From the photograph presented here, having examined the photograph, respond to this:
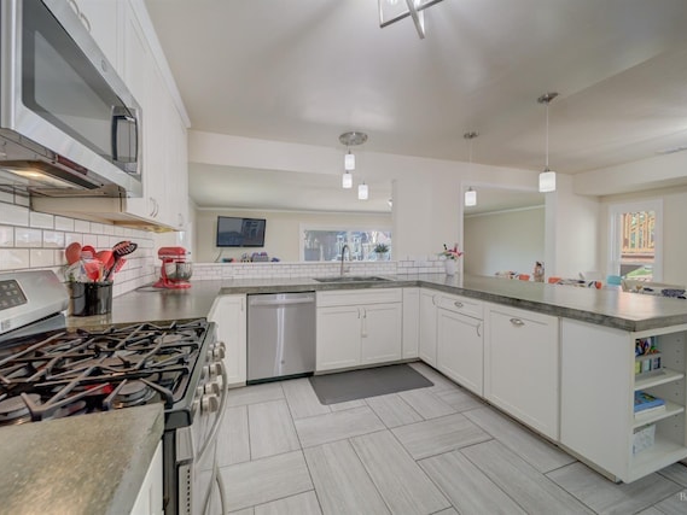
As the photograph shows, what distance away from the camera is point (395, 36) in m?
1.55

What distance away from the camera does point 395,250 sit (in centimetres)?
353

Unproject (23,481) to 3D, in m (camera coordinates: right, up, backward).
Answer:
(-0.41, -0.28, -0.37)

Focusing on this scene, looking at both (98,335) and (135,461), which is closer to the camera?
(135,461)

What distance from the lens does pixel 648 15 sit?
144 cm

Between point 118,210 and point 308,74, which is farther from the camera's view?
point 308,74

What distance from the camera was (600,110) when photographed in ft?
7.93

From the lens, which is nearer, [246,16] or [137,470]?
[137,470]

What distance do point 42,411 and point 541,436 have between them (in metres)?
2.31

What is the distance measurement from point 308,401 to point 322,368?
42cm

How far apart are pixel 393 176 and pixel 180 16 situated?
97.9 inches

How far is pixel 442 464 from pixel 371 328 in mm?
1293

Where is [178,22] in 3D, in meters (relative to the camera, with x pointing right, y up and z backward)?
(-0.82, 1.16, -1.45)

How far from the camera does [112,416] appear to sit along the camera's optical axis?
54 cm

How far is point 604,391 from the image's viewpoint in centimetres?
147

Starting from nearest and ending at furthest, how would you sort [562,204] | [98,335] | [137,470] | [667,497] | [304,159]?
[137,470], [98,335], [667,497], [304,159], [562,204]

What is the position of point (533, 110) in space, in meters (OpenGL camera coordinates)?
(1.50, 1.17, -2.41)

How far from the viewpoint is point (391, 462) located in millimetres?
1618

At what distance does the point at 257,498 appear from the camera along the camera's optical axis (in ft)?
4.51

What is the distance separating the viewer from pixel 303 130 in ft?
8.97

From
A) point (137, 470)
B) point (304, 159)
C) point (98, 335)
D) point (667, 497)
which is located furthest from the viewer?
point (304, 159)

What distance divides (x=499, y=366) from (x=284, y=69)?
2.38m

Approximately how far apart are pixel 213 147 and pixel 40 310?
7.06ft
